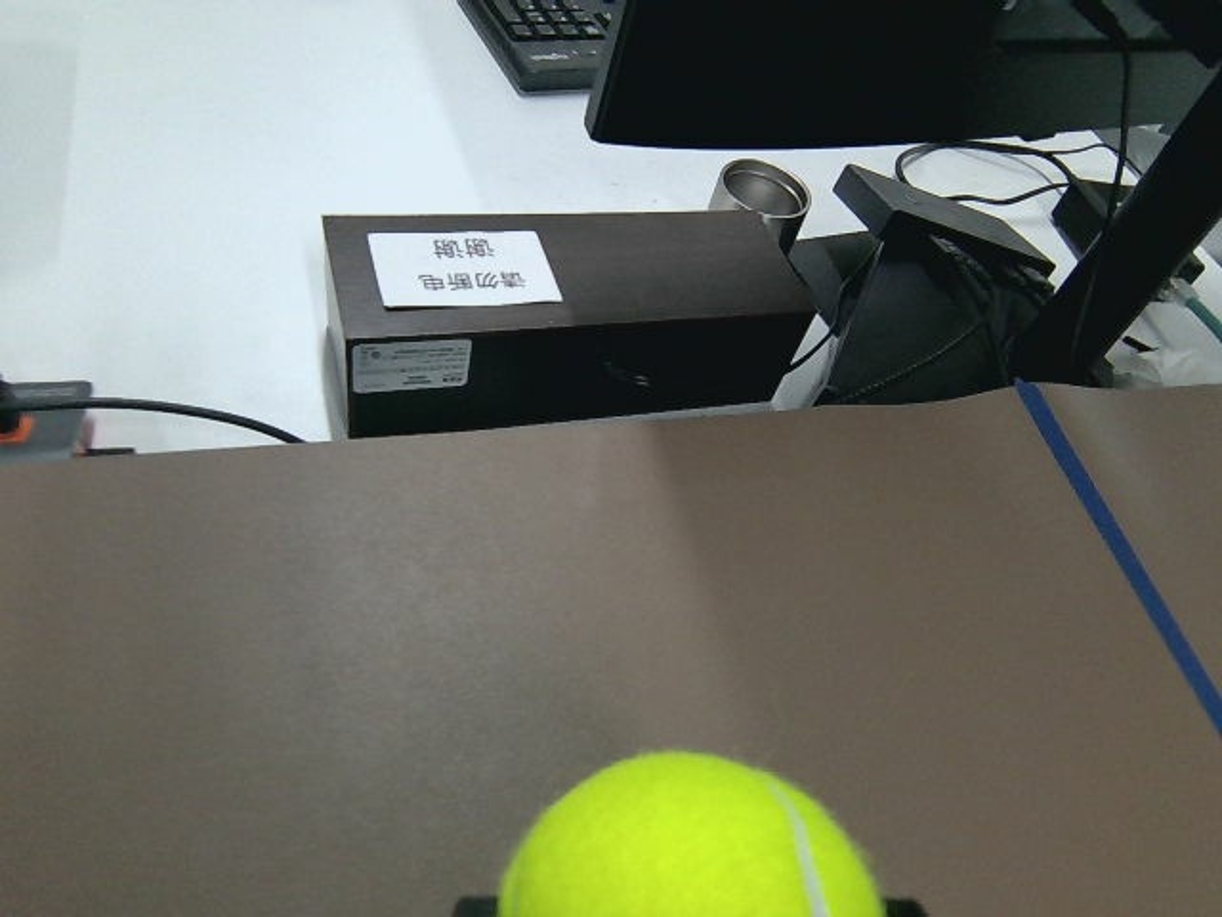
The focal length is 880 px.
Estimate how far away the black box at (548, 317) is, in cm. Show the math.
Actual size ≈ 22.4 cm
Opposite edges: (331, 327), (811, 307)
Apparent size = √((811 - 331)² + (327 - 307)²) = 480 px
Depth = focal length · actual size / apparent size = 880 · 22.4 / 480 = 41.1 cm
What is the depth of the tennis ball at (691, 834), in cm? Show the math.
Actual size ≈ 4.7 cm
Opposite edges: (527, 834), (844, 834)
Apparent size = 844 - 527 = 317 px
Depth = focal length · actual size / apparent size = 880 · 4.7 / 317 = 13.0 cm
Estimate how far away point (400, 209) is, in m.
0.52
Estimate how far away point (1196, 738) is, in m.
0.29
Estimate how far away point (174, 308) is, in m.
0.42
